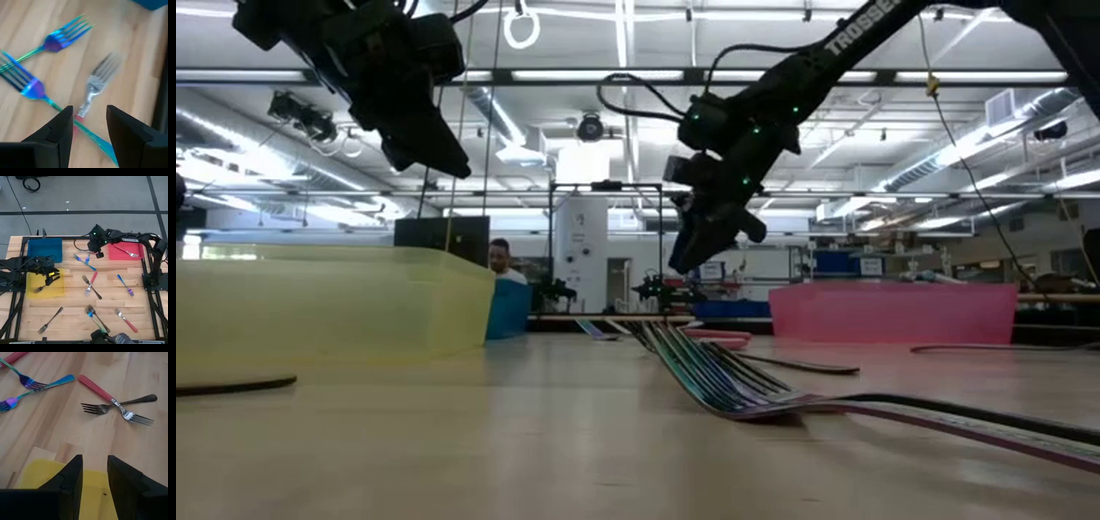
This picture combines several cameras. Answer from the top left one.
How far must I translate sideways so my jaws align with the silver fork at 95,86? My estimate is 1.2 cm right.
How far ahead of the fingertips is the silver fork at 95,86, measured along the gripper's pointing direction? 9.6 cm more.
